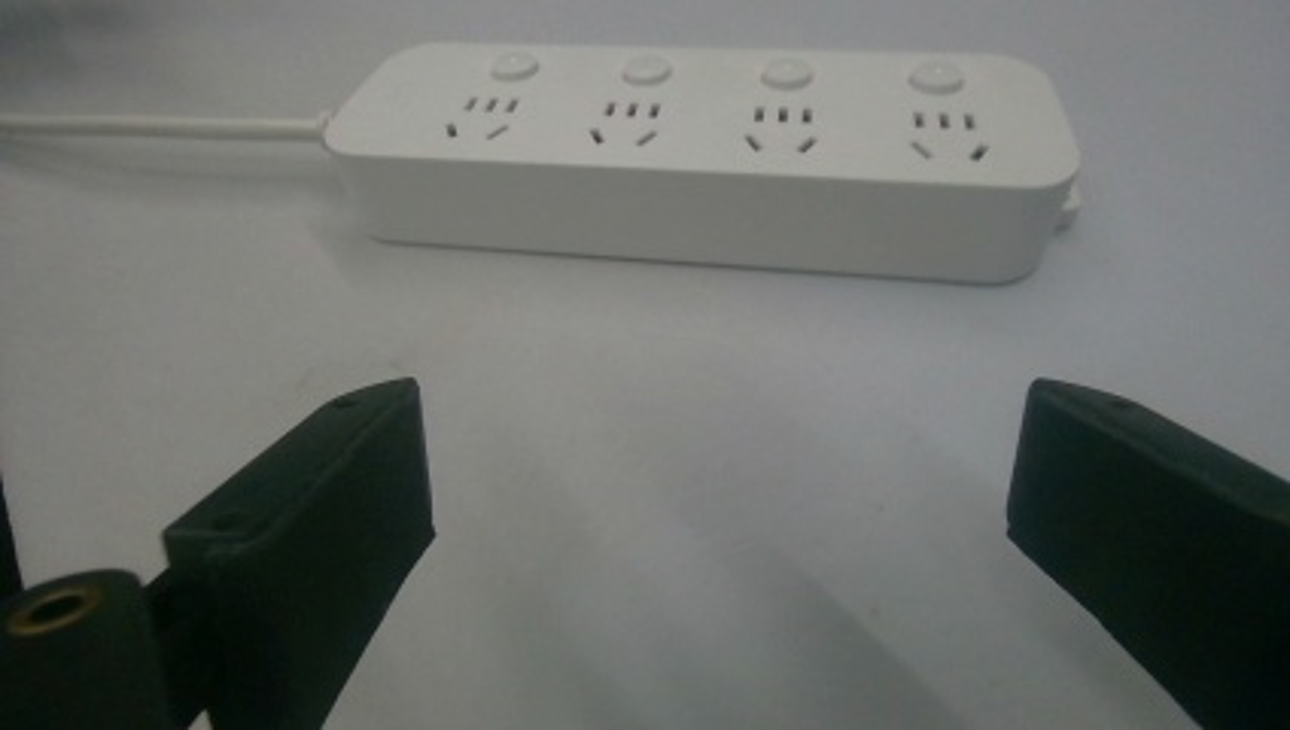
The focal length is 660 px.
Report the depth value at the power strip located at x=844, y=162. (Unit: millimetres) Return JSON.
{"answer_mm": 165}
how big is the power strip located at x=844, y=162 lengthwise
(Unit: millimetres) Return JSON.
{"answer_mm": 192}
